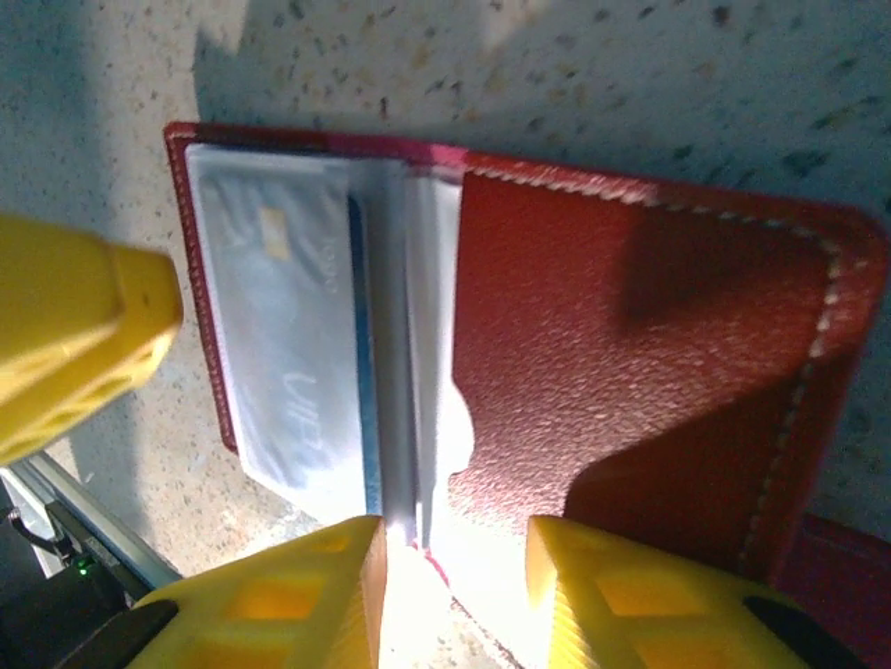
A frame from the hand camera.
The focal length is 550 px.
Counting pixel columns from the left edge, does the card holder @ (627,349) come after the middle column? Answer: yes
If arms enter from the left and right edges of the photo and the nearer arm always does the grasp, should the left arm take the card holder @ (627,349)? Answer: no
